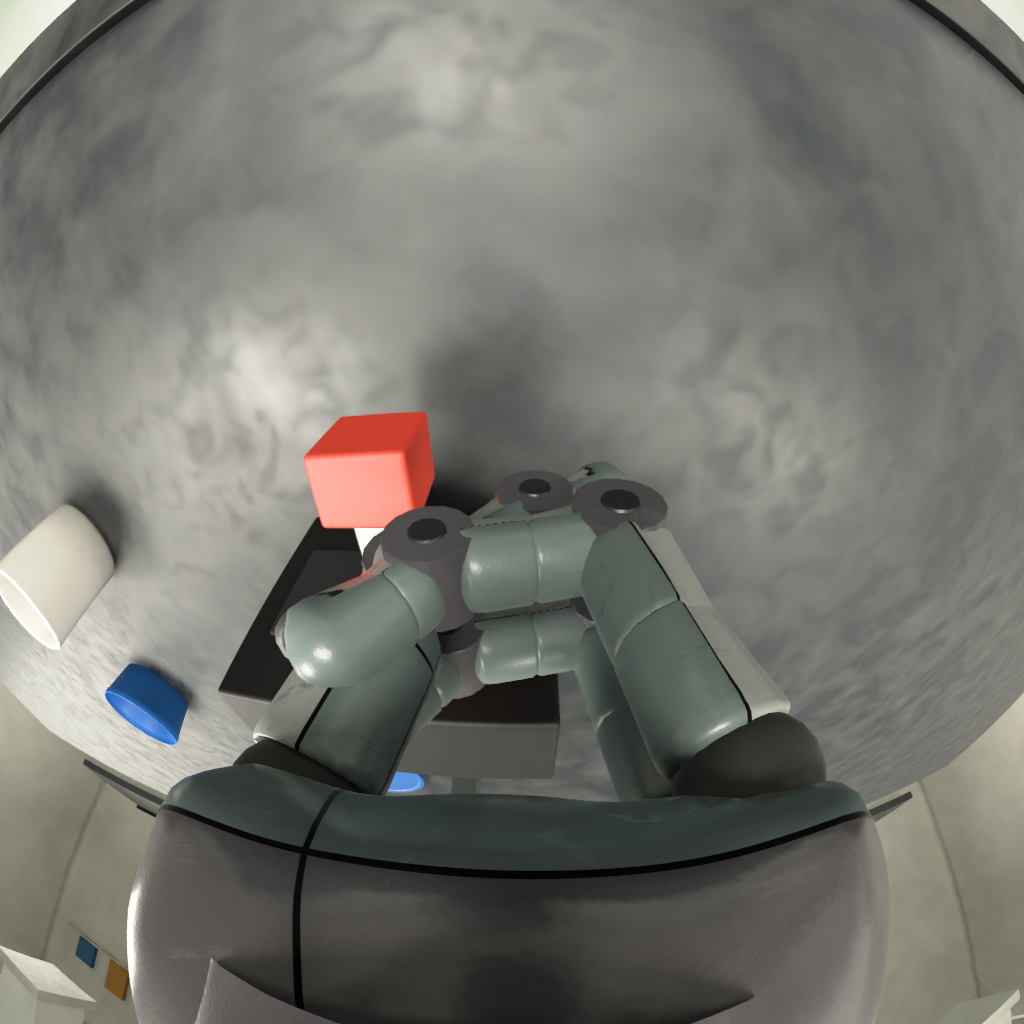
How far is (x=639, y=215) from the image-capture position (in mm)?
144

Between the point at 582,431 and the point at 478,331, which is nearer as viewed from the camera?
the point at 478,331

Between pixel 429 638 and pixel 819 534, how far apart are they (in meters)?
0.26

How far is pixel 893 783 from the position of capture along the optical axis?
673 millimetres

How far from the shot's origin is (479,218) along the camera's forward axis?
148mm

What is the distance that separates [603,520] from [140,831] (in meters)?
4.63

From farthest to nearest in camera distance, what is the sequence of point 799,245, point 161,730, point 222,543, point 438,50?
1. point 161,730
2. point 222,543
3. point 799,245
4. point 438,50

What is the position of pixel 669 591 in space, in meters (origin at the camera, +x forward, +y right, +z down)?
(0.056, 0.021, 0.011)

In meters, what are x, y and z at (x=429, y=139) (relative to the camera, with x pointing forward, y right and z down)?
(0.128, -0.033, -0.149)

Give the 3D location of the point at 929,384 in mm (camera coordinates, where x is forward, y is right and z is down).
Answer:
(168, 249, -76)

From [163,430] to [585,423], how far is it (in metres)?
0.24

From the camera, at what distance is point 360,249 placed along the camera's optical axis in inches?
6.07

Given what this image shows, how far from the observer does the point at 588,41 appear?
0.10 m

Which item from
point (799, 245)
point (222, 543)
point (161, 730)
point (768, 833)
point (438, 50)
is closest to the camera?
point (768, 833)

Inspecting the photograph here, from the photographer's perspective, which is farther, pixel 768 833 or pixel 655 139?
pixel 655 139

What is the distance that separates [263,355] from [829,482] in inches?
12.34

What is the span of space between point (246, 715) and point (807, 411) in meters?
0.30

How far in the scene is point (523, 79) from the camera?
11.2 centimetres

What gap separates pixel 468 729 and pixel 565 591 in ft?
0.28

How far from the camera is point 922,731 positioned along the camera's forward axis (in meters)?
0.47

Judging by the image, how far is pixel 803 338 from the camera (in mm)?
166

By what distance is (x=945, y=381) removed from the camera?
6.49 inches
